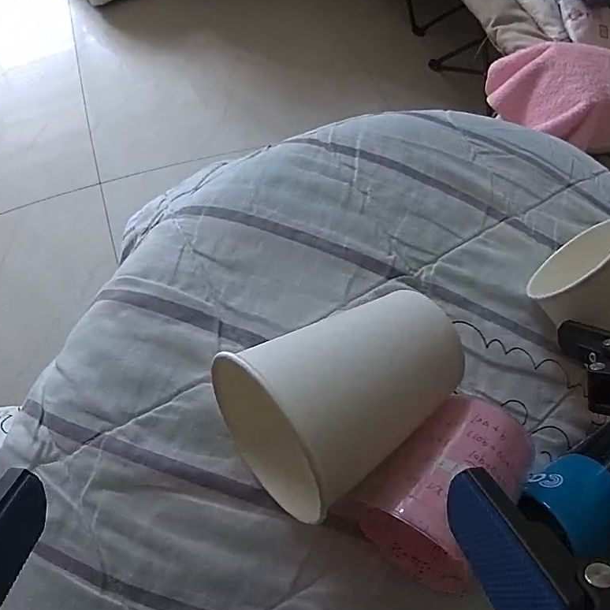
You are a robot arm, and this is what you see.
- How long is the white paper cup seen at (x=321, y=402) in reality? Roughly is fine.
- 10 cm
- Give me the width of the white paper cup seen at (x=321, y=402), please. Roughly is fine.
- 6 cm
